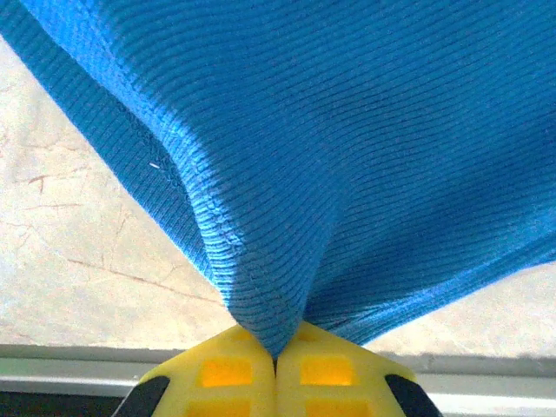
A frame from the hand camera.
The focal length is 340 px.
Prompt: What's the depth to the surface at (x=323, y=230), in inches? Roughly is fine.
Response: ~3 in

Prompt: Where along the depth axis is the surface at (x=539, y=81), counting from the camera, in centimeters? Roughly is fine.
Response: ~7 cm

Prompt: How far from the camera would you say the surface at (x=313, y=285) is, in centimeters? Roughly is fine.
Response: ~9 cm

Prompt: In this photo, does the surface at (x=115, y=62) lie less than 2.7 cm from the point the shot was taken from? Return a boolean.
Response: false

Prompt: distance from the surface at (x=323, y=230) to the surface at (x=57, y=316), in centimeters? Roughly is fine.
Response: ~11 cm

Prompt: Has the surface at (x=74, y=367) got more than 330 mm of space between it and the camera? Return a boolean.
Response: false

